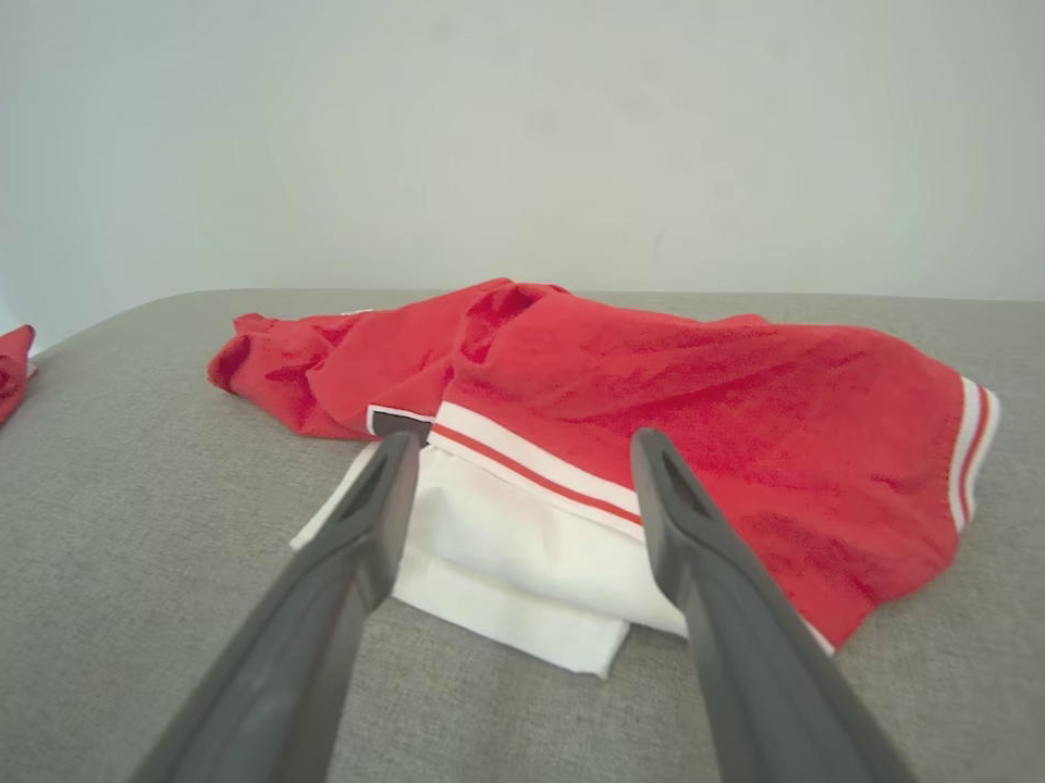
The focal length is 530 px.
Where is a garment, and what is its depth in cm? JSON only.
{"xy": [826, 427], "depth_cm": 18.7}
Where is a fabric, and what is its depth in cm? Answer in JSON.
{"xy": [61, 572], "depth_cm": 23.6}
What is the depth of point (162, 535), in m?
0.242
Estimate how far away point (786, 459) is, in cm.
18.8
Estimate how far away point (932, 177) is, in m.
0.441
